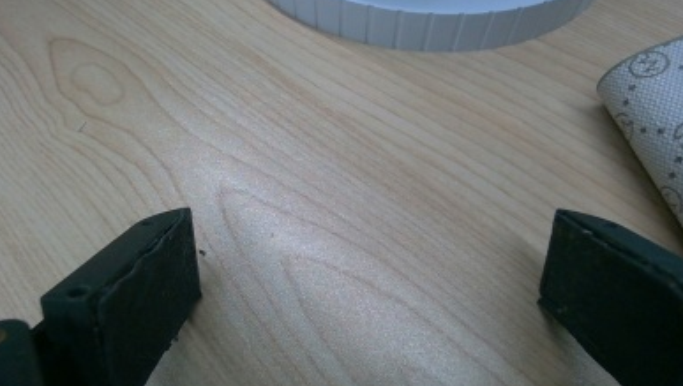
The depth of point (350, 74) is 13.3 cm.
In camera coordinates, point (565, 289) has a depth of 7.7 cm.
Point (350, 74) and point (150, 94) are 6.8 cm apart.
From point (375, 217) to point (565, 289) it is 4.8 cm.
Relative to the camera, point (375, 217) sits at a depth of 10.7 cm.
